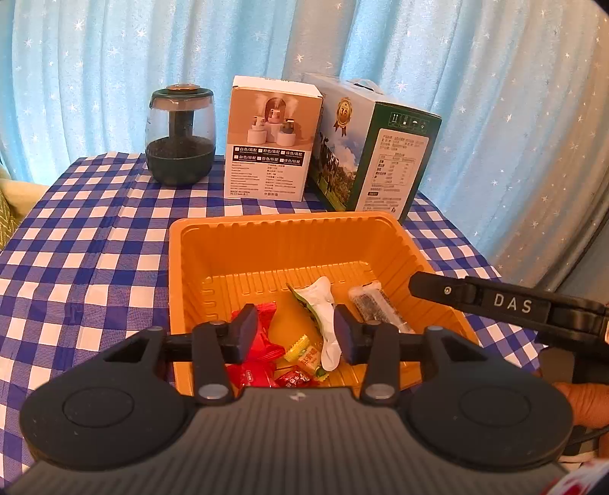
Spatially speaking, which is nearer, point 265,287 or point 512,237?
point 265,287

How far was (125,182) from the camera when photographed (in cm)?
44.2

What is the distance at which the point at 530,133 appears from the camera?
24.14 inches

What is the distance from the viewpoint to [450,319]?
0.26m

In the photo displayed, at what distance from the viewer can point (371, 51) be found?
0.58 metres

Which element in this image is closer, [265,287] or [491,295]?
[491,295]

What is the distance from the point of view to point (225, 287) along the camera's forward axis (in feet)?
1.02

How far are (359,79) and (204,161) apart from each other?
1.017 feet

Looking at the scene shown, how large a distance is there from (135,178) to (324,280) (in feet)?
1.27

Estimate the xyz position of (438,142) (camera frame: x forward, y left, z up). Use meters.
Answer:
(0.719, -0.410, 0.285)

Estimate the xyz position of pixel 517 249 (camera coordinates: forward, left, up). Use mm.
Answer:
(954, -952, -35)

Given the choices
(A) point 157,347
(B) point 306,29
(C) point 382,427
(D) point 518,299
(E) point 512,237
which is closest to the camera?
(C) point 382,427

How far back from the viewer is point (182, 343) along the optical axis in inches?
3.47

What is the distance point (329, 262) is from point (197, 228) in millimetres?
171

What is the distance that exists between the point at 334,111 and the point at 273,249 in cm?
25.0

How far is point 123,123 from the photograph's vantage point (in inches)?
26.52

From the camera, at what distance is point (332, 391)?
6.0 cm

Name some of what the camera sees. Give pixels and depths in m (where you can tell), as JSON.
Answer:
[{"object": "dark glass jar", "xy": [179, 150]}, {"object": "white box", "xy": [272, 138], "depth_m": 0.410}, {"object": "green box", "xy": [375, 152], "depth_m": 0.367}, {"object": "white-and-green packet", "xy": [322, 304], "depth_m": 0.289}, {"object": "clear wrapped bar", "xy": [375, 306]}, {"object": "orange tray", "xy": [289, 232], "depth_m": 0.322}]
